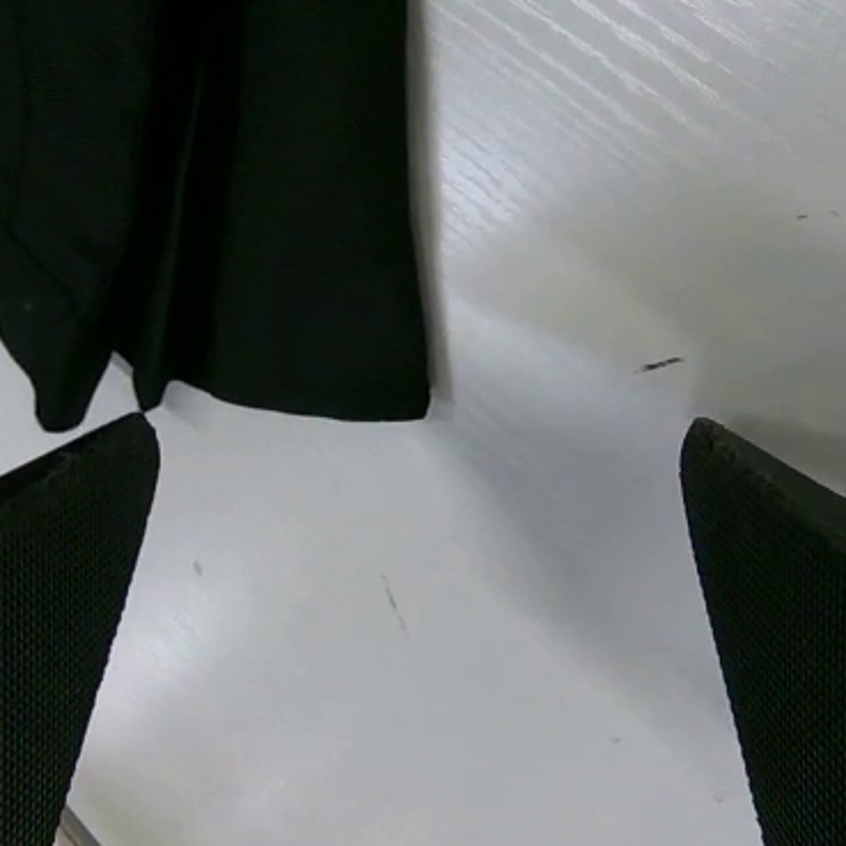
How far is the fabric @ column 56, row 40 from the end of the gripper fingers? 116 mm
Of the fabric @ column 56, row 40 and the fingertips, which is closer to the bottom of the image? the fingertips
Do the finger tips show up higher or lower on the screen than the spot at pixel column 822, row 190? lower
